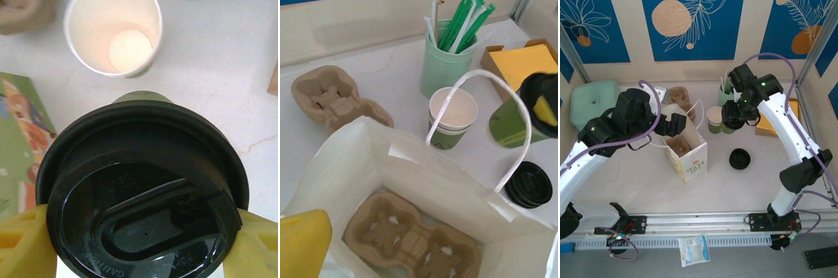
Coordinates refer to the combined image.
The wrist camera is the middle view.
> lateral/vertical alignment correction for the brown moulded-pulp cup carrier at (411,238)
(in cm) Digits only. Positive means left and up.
(5.6, -24.4)
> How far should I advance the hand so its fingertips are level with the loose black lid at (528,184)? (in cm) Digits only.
32.3
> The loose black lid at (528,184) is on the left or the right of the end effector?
right
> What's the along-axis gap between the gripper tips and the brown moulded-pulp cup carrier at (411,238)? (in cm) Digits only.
19.8
